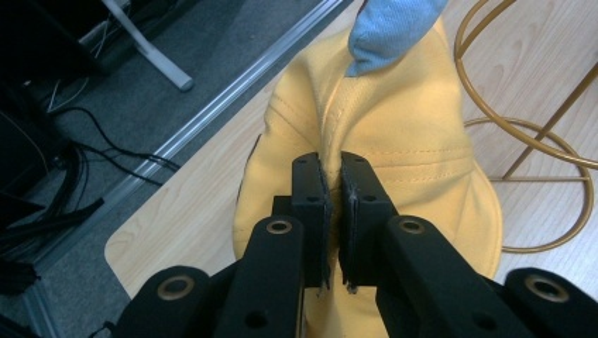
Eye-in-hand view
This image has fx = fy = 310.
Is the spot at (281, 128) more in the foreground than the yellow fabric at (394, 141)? No
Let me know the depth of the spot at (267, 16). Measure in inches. 57.0 in
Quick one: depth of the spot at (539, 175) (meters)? 0.330 m
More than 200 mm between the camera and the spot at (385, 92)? No
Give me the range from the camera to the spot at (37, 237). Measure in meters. 1.067 m
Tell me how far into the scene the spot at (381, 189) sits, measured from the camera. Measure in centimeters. 8.6 cm
